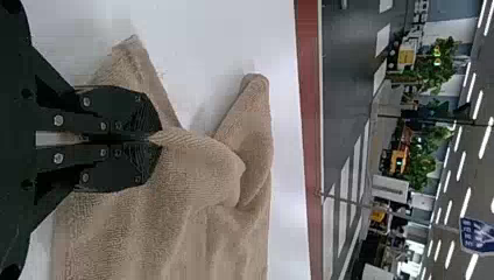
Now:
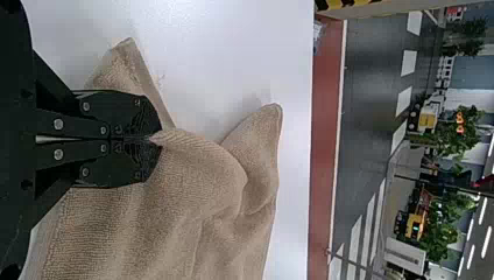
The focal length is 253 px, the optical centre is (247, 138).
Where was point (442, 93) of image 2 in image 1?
[419, 28]
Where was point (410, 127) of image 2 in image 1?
[390, 67]
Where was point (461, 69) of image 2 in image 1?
[438, 1]
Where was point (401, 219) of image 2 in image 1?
[385, 157]
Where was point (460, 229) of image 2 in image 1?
[438, 158]
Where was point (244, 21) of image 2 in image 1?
out of view
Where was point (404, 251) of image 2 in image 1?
[390, 185]
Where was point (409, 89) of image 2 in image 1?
[387, 27]
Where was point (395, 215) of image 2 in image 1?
[380, 153]
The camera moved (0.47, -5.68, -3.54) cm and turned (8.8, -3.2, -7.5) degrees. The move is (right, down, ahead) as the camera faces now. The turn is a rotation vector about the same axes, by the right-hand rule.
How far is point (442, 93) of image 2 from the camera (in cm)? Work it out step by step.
In image 1: (419, 28)
Lens distortion: small
Corrected for the turn = (419, 28) rotated by (-8.8, 3.2, 7.5) degrees = (442, 92)
Disparity in y = 92 - 93 = -1 px, too small to triangulate
Depth by eye ≈ 936.7 cm
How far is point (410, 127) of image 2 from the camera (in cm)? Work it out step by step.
In image 1: (390, 67)
Lens distortion: small
Corrected for the turn = (390, 67) rotated by (-8.8, 3.2, 7.5) degrees = (411, 126)
Disparity in x = 411 - 410 = 1 px, too small to triangulate
Depth by eye ≈ 754.9 cm
